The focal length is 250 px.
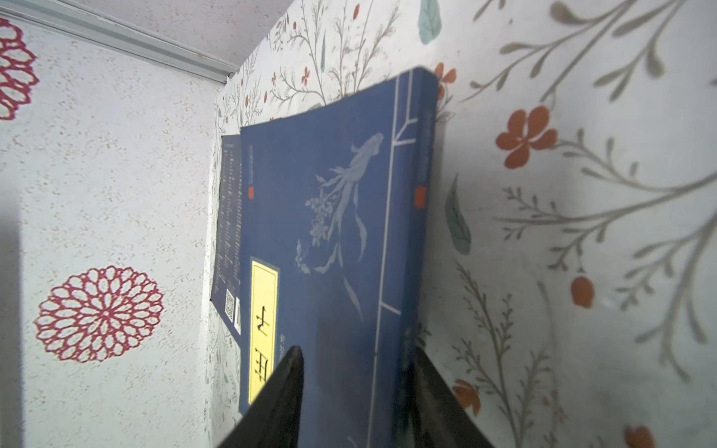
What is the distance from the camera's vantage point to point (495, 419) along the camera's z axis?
3.77 inches

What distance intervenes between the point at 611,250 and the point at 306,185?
11.6 centimetres

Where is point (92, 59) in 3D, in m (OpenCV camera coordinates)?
(-0.452, -0.257, 0.430)

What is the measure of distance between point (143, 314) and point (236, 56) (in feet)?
1.71

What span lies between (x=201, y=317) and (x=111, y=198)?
0.29 metres

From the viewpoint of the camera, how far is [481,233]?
0.10 m

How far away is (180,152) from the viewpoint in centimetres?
52.1

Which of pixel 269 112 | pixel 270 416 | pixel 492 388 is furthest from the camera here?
pixel 269 112

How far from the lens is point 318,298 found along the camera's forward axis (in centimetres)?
12.2

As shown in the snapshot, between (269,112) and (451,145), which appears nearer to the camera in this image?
(451,145)

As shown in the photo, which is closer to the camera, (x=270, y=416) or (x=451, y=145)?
(x=270, y=416)

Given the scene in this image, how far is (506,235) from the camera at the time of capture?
0.09m

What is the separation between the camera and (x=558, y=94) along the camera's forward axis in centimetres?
8.2

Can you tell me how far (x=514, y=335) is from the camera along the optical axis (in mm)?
91

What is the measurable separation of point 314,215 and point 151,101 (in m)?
0.56

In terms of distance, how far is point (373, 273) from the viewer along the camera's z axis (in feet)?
0.32

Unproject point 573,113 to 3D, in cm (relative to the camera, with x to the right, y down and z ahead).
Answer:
(6.9, -3.1, 7.9)
